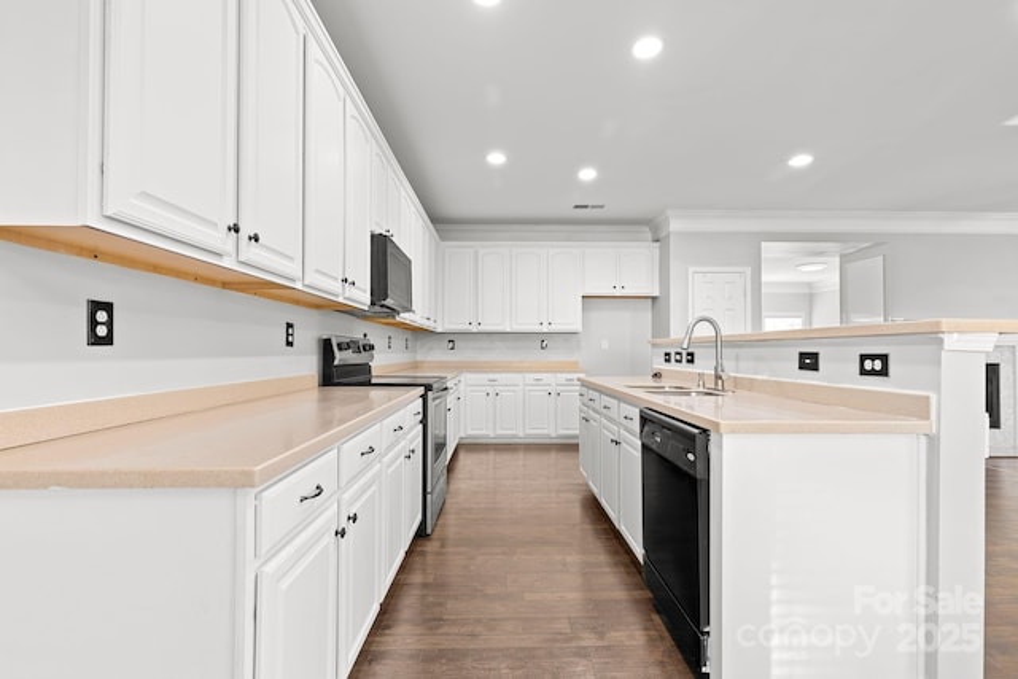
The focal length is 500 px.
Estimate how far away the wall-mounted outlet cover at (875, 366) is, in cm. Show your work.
Endpoints: (858, 365), (889, 365)
Real span ≈ 10.2 cm
Span in the image = 889 - 858 = 31 px
Distance from the camera = focal length × real span / span in the image = 500 × 10.2 / 31 = 164.5 cm
